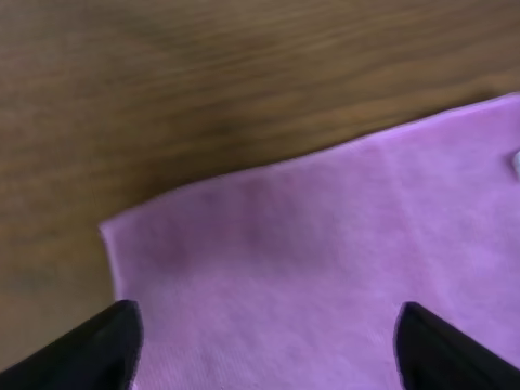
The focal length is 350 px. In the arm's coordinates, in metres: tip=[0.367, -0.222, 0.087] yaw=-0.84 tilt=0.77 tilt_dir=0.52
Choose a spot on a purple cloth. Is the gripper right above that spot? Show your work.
Purple cloth: at (271, 260)
Where the gripper would land: (227, 310)
Gap right in the image ≈ 0.023 m
Gap up in the image ≈ 0.027 m
Image right, in the arm's axes = (cos(yaw), sin(yaw)) = (cos(-0.84), sin(-0.84)) = (0.667, -0.745)
Image up, in the arm's axes = (-sin(yaw), cos(yaw)) = (0.745, 0.667)
Move = gap right * image right + gap up * image up = 0.023 * (0.667, -0.745) + 0.027 * (0.745, 0.667) = (0.035, 0.001) m
Goal = tip + move = (0.367, -0.222) + (0.035, 0.001) = (0.402, -0.221) m
Length of the move = sqrt(0.035^2 + 0.001^2) = 0.035 m
Lined up (within 0.02 m)? 0.035 >= 0.02, so no
